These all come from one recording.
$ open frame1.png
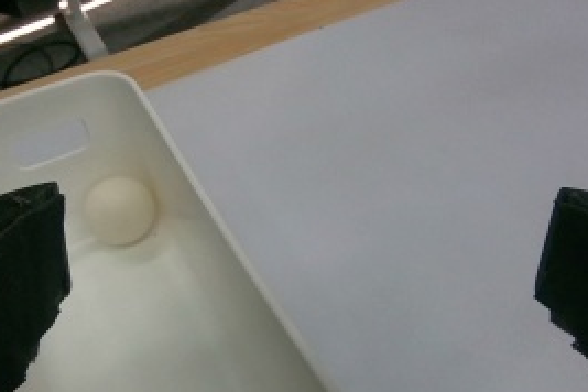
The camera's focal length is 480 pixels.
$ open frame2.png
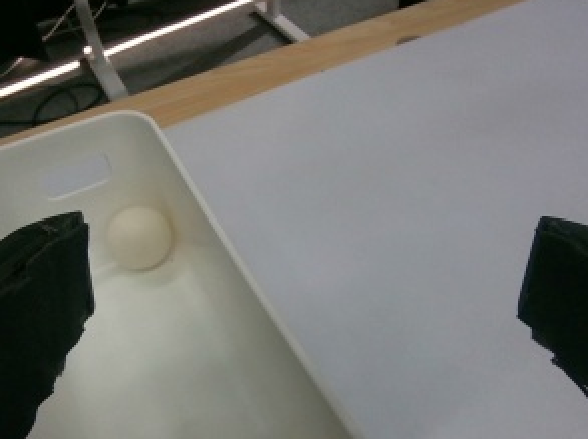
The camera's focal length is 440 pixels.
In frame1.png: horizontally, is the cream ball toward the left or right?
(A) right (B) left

B

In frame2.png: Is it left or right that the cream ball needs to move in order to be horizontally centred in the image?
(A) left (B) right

B

